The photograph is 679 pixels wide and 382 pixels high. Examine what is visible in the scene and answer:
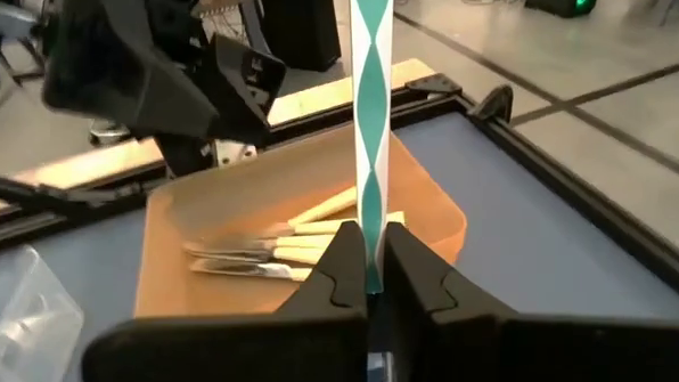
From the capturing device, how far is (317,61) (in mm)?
2605

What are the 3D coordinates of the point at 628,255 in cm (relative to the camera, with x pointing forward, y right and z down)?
(31.5, 24.5, 5.5)

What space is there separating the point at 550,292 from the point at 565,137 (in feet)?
5.664

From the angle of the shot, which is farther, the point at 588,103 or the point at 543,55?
the point at 543,55

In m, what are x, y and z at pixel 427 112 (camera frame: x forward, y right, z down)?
(0.510, 0.121, -0.108)

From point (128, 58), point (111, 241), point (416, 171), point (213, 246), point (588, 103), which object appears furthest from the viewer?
point (588, 103)

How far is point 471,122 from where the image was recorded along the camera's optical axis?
1.606ft

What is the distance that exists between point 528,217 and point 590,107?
6.321 ft

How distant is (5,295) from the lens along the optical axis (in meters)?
0.328

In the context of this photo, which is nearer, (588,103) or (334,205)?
(334,205)

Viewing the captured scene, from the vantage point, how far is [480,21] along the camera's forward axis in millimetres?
3030

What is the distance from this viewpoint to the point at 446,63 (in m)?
2.562

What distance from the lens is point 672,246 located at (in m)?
0.297

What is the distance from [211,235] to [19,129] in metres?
3.269

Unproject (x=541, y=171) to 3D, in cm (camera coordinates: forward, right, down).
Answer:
(39.0, 21.3, -2.0)

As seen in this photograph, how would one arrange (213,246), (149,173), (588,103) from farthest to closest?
(588,103), (149,173), (213,246)

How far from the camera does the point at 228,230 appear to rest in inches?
15.79

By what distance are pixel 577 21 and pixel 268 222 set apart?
3243 mm

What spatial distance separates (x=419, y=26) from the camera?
10.493 feet

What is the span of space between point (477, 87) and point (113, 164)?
214.0cm

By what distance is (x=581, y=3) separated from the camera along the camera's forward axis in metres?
2.763

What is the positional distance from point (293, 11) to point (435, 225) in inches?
97.23

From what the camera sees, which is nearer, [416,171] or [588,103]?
[416,171]
